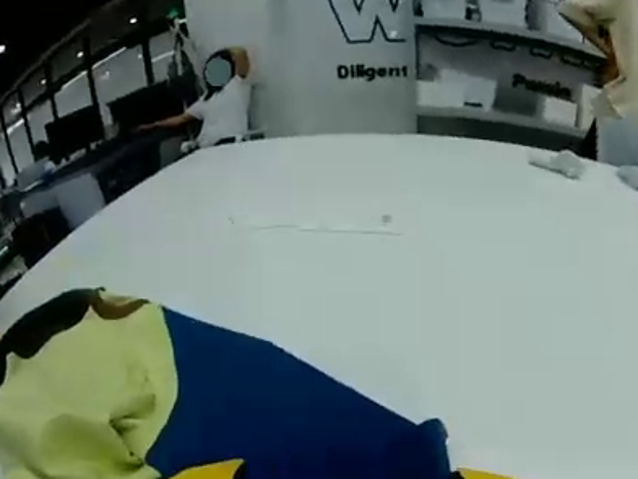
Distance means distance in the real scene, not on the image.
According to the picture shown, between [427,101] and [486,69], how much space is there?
80.9 cm

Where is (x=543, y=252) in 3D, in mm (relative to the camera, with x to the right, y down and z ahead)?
(271, 3, 355)

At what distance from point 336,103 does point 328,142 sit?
181.0 cm

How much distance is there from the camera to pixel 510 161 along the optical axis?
69.1 cm

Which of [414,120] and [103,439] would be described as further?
[414,120]

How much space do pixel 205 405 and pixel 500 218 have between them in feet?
1.431

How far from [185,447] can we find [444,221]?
39.8cm

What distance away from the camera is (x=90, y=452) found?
0.494ft

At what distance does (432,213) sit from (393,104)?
7.363ft

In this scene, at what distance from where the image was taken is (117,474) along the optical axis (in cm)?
15.2

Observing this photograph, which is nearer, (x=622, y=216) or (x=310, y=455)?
(x=310, y=455)

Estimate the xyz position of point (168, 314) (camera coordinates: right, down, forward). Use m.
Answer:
(-0.149, 0.067, 0.307)

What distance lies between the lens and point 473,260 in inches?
13.92

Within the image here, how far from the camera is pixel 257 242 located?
44.3 cm

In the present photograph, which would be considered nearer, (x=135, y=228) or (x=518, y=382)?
(x=518, y=382)

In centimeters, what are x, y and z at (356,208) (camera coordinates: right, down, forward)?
(5.4, -4.6, 49.7)

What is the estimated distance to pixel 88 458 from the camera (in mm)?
149

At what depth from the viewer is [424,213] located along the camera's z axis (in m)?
0.465

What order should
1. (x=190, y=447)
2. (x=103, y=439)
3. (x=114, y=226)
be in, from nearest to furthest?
(x=103, y=439)
(x=190, y=447)
(x=114, y=226)

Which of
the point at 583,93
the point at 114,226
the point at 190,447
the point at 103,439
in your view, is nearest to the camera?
the point at 103,439

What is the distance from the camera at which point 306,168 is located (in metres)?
0.714

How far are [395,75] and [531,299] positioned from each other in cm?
245.4

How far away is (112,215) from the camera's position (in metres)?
0.690
